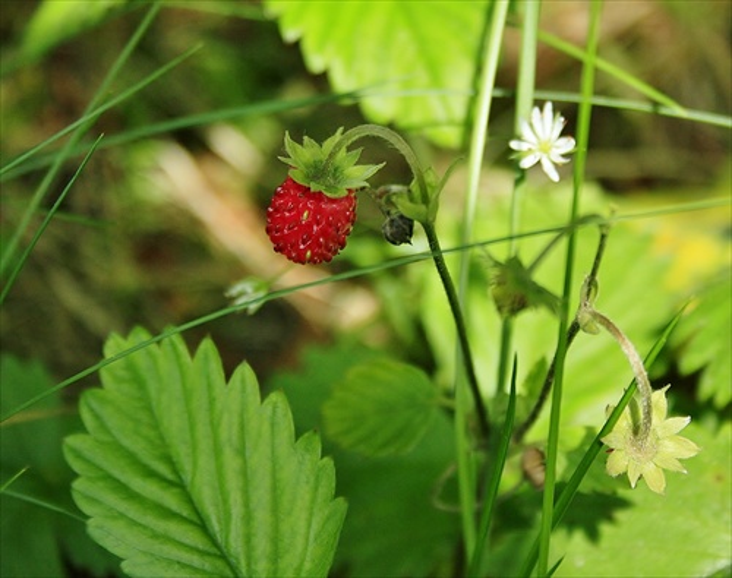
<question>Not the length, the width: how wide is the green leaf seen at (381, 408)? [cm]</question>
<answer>1.4 cm</answer>
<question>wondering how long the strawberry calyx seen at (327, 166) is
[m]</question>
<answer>0.012 m</answer>
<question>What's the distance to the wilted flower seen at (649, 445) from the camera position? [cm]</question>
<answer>19.4 cm</answer>
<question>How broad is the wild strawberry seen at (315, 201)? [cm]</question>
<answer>1.0 cm</answer>
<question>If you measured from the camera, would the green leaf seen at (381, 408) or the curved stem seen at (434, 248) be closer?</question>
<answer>The curved stem</answer>
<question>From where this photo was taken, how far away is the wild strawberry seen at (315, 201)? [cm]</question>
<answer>19.9 cm</answer>
